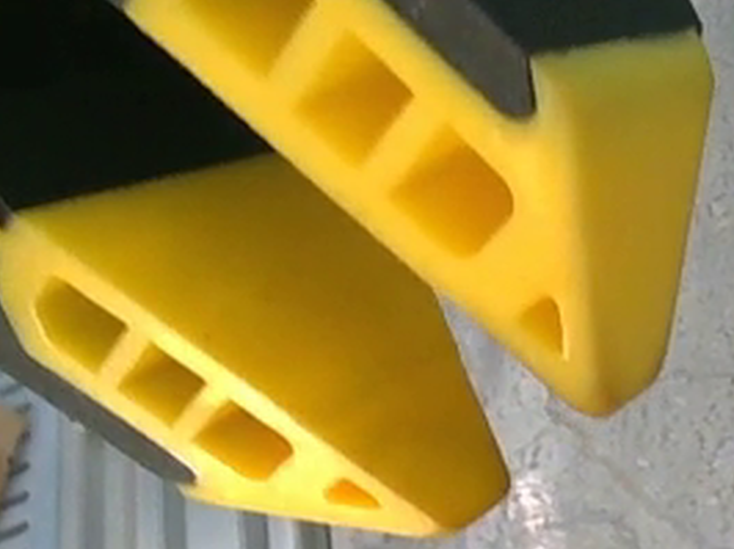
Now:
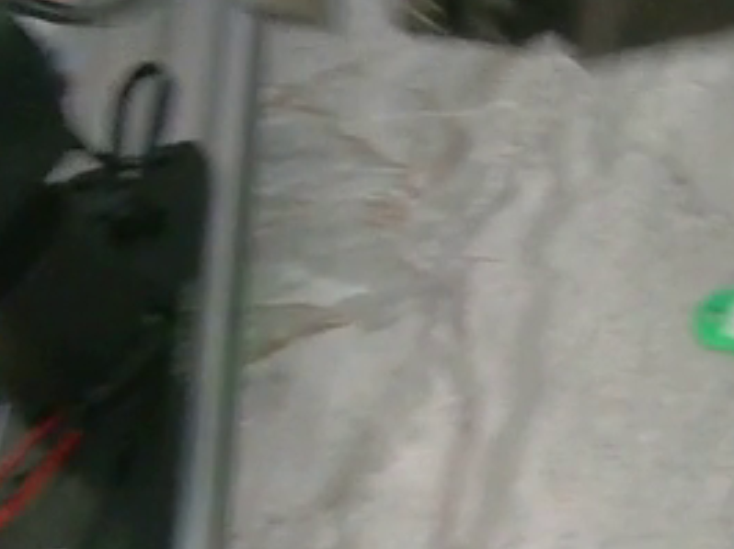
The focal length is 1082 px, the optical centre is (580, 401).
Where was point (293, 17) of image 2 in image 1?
moved
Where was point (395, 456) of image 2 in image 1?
hidden
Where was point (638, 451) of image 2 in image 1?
hidden
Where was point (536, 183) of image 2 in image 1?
out of view
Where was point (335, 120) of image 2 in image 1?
out of view
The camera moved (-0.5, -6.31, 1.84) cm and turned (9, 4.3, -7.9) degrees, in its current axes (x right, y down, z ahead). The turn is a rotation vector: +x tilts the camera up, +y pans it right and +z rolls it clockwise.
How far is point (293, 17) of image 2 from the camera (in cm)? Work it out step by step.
Match in image 1: it moved, so can't triangulate
Estimated depth: about 12.0 cm
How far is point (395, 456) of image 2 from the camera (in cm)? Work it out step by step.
Match in image 1: hidden, so can't triangulate
Estimated depth: about 33.5 cm
